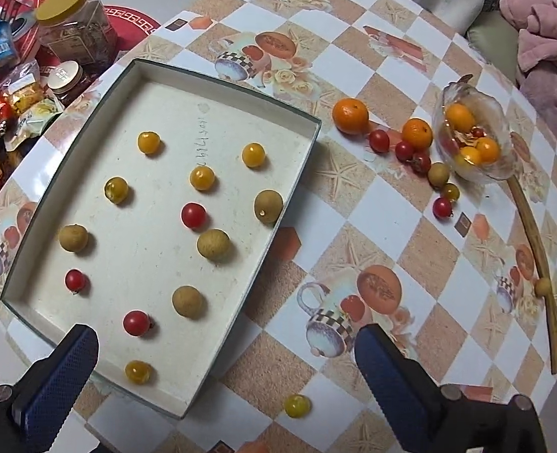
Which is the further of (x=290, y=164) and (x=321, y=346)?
(x=290, y=164)

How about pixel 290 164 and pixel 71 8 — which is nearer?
pixel 290 164

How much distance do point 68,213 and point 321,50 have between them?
13.60 inches

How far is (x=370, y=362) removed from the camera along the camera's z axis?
0.10m

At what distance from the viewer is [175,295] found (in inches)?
9.26

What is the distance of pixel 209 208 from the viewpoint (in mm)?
271

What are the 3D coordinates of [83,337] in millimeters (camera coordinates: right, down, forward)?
(-66, 39, 86)

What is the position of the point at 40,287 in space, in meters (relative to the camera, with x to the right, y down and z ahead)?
(-0.233, 0.060, 0.231)

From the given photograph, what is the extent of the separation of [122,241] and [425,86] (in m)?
0.41

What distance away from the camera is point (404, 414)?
0.242ft

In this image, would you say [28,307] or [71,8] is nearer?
[28,307]

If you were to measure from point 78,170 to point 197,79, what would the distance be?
0.15 m

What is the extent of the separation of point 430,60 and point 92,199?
0.47 meters

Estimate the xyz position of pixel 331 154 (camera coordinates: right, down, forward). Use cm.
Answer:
(5.5, -7.3, 30.3)

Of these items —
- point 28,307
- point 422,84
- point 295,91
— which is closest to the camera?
point 28,307

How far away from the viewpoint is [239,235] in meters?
0.27

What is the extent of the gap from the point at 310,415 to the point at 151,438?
0.495 ft

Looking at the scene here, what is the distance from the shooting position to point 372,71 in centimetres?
33.7

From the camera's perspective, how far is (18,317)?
19.2 cm

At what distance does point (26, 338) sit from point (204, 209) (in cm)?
23.0

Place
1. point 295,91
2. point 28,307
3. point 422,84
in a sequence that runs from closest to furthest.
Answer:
point 28,307
point 295,91
point 422,84

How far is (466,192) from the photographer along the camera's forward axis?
0.32 metres

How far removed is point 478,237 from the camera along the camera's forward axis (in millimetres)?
308
